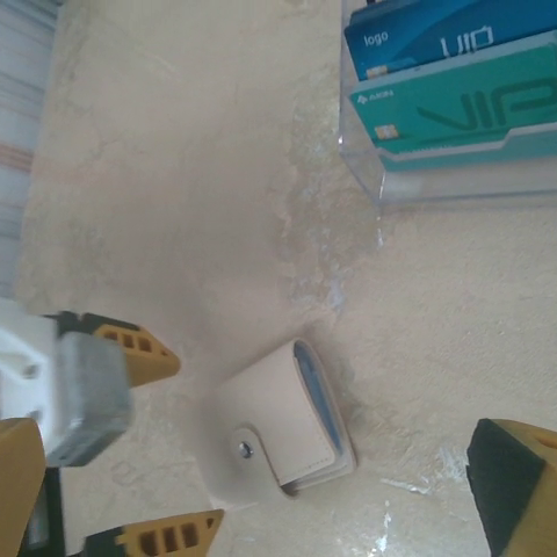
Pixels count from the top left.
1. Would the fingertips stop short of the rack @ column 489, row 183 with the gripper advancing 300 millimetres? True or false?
False
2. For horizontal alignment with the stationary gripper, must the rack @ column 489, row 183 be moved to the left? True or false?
True
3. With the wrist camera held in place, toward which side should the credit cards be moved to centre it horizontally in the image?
Left
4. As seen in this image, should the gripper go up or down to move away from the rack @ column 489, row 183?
Down
